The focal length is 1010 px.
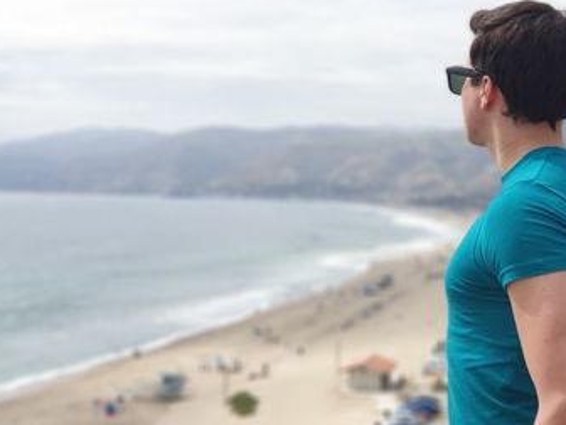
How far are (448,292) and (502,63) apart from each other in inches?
15.9

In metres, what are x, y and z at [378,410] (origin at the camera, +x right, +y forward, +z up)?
(2.55, 26.89, -5.30)

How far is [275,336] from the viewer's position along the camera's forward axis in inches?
1655

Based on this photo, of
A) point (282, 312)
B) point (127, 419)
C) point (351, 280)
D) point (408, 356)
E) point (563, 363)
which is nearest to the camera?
point (563, 363)

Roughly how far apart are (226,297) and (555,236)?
54.4m

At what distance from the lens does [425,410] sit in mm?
24699

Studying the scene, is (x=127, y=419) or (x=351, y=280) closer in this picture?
(x=127, y=419)

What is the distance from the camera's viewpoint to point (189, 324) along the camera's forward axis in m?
46.4

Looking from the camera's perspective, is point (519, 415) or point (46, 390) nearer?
point (519, 415)

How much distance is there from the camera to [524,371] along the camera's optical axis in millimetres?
1632

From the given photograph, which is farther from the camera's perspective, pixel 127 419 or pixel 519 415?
pixel 127 419

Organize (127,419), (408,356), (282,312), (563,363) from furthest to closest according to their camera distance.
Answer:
1. (282,312)
2. (408,356)
3. (127,419)
4. (563,363)

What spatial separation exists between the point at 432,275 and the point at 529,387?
59.8 meters

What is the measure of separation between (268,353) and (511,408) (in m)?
37.3

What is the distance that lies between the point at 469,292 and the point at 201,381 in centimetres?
3255

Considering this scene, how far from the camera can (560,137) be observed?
1.76 m

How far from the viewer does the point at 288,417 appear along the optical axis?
2756 centimetres

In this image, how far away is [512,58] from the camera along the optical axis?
5.38 feet

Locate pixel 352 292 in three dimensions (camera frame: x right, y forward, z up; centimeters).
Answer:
(385, 5535, -440)

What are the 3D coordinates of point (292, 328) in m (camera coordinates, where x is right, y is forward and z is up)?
(0.41, 44.13, -5.04)

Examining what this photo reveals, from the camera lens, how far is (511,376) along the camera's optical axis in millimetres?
1646

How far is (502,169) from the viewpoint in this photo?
179 cm
